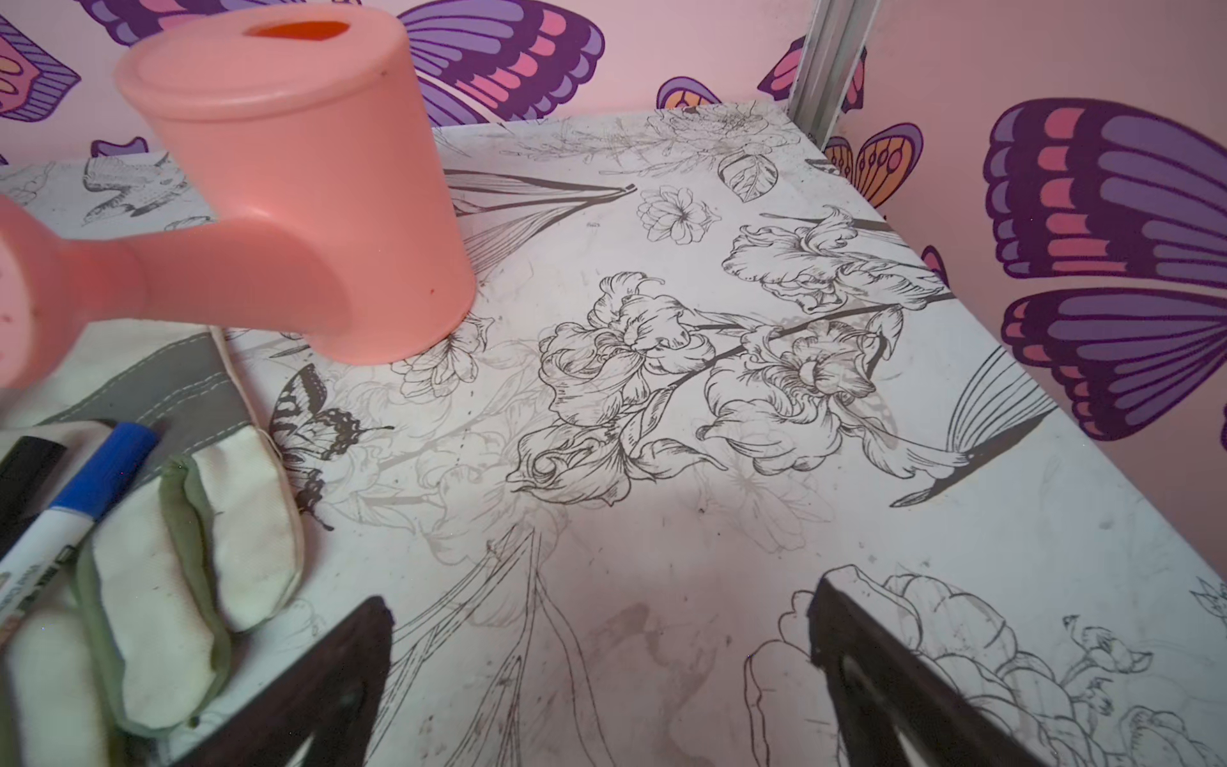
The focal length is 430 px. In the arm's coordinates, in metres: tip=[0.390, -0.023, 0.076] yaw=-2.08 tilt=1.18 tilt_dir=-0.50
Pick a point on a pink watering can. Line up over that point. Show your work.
Pink watering can: pixel (278, 97)
Where the gripper would land: (601, 671)
Offset right in the image ≈ -0.094 m
Offset up in the image ≈ 0.122 m
Image right, in the arm's axes = (cos(yaw), sin(yaw)) = (cos(-2.08), sin(-2.08)) = (-0.487, -0.873)
Image up, in the arm's axes = (-sin(yaw), cos(yaw)) = (0.873, -0.487)
Move = offset right × image right + offset up × image up = -0.094 × (-0.487, -0.873) + 0.122 × (0.873, -0.487) = (0.152, 0.023) m
Goal = tip + move = (0.390, -0.023) + (0.152, 0.023) = (0.542, 0.000) m
Length of the move = √(0.152² + 0.023²) = 0.154 m
Already lined up (within 0.02 m)? 0.154 ≥ 0.02, so no
